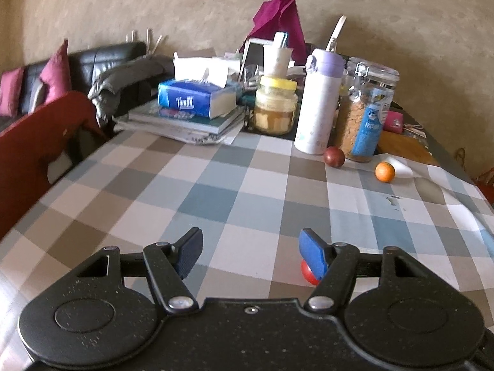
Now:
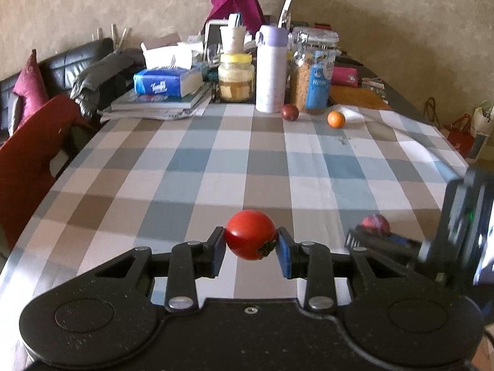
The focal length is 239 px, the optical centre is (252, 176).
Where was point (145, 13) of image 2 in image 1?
[183, 23]
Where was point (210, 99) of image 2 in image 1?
[242, 126]
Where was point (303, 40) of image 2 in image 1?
[361, 73]
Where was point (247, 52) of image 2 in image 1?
[289, 78]
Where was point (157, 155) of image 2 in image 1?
[170, 187]
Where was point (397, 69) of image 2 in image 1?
[432, 116]
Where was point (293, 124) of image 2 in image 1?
[337, 172]
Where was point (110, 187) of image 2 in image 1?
[105, 218]
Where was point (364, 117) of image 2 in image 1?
[413, 172]
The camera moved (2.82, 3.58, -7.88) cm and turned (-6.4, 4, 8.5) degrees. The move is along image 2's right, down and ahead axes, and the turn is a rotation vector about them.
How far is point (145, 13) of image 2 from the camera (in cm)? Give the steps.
Match in image 1: (183, 23)
Lens distortion: too large to triangulate
Depth by eye ~ 125.5 cm
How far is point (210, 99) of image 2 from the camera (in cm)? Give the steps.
Match in image 1: (242, 126)
Lens distortion: small
With the camera's turn undone = (242, 126) rotated by (6.4, -4, -8.5) degrees = (215, 100)
Disparity in x = 215 - 210 = 5 px, too small to triangulate
Depth by eye ~ 57.3 cm
